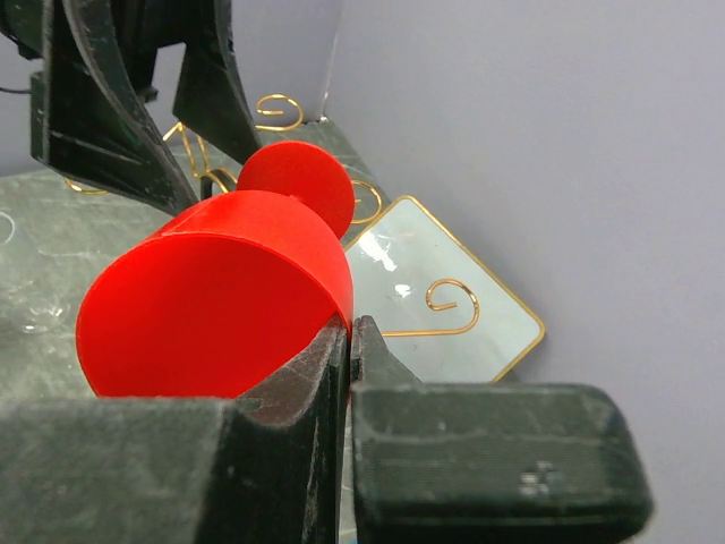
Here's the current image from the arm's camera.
Compared to point (198, 101), how much farther from the lens is point (561, 363)? (Unit: mm) Just the number.
Answer: 351
At what distance from the camera does point (491, 205) appear? (Unit: mm) Just the number.
Answer: 670
Which object lies further away from the lens, point (141, 146) or point (423, 312)?
Answer: point (423, 312)
please estimate depth for point (693, 351)
(Unit: mm) Just the number.
Answer: 481
Compute the depth of point (488, 367) in camera coordinates. (Unit: mm) Just the number.
Answer: 631
